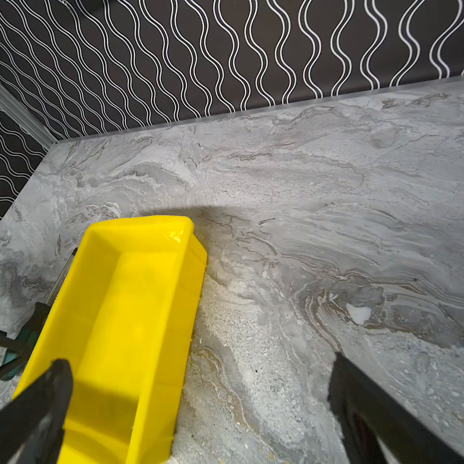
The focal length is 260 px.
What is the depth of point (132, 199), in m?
0.498
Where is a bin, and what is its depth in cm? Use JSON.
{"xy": [125, 313], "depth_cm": 37.1}
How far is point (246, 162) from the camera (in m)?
0.424
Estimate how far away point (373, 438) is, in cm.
7.9
